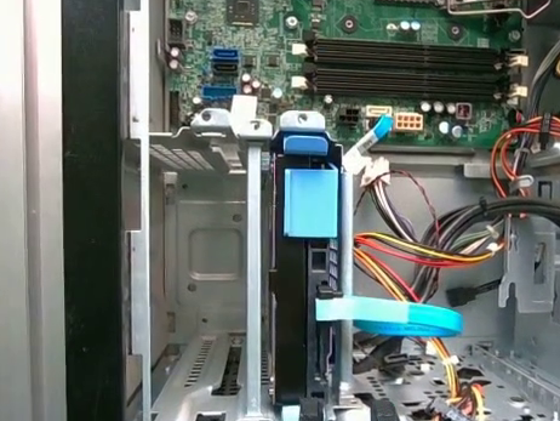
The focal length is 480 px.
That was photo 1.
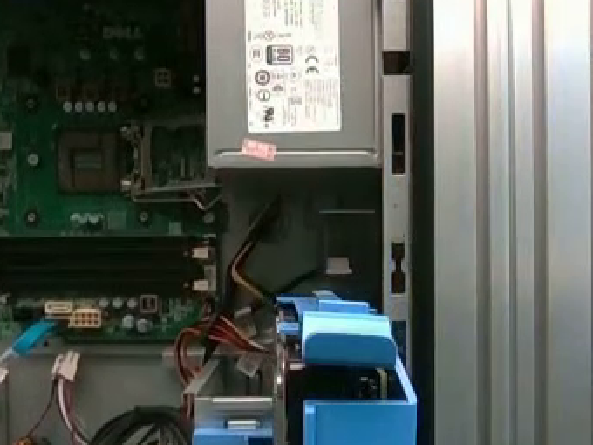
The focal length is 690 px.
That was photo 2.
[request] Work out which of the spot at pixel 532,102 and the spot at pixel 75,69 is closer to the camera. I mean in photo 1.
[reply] the spot at pixel 75,69
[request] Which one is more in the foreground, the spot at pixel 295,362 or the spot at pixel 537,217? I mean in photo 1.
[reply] the spot at pixel 295,362
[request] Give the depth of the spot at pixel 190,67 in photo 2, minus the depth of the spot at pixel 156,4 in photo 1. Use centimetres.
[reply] 15.1 centimeters
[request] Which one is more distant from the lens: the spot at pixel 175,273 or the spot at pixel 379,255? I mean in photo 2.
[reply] the spot at pixel 175,273
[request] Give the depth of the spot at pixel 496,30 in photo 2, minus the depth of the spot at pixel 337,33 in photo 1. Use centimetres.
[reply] 15.8 centimeters
